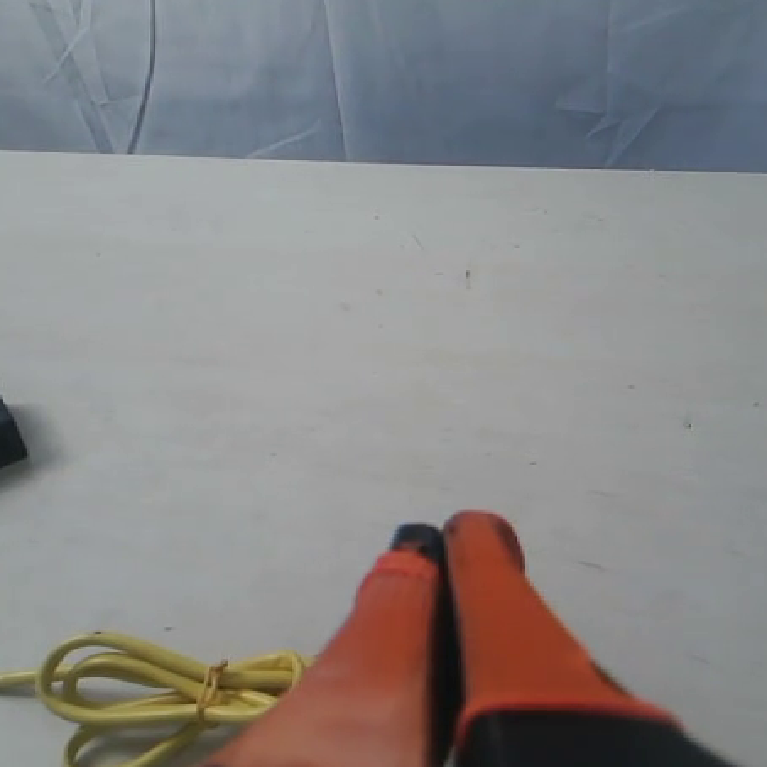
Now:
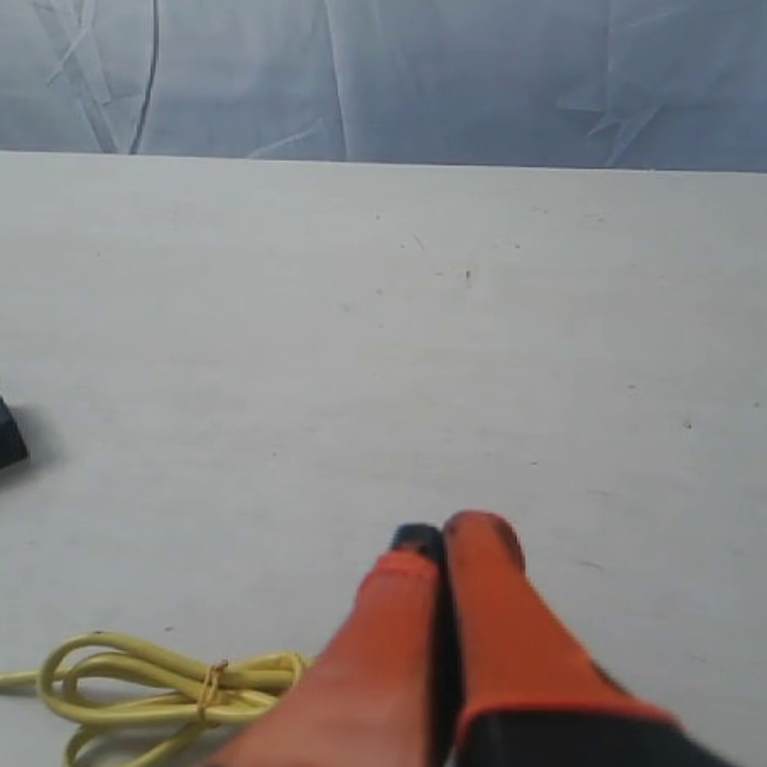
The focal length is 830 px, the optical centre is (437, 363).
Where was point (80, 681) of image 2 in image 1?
[79, 681]
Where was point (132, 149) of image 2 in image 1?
[130, 149]
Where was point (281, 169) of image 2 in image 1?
[280, 169]
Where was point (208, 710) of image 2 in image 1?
[207, 710]
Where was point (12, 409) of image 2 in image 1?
[12, 409]
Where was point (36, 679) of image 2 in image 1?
[35, 680]
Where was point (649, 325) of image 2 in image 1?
[649, 325]
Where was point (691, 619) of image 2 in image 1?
[692, 619]
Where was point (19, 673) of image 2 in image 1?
[18, 673]
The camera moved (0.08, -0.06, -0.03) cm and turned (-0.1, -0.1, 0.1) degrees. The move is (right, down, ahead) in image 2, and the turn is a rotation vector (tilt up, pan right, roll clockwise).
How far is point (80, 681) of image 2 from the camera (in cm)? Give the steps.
Same point in image 1: (79, 681)
Lens distortion: small
Corrected for the turn = (79, 681) rotated by (0.1, 0.1, -0.1) degrees = (82, 680)
Shift in x = 82 - 80 = 2 px, too small to triangulate
Estimated depth ≈ 30.3 cm
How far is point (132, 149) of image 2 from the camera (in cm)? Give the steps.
Same point in image 1: (130, 149)
Lens distortion: small
Corrected for the turn = (130, 149) rotated by (0.1, 0.1, -0.1) degrees = (131, 148)
Shift in x = 131 - 132 = -1 px, too small to triangulate
Estimated depth ≈ 89.7 cm
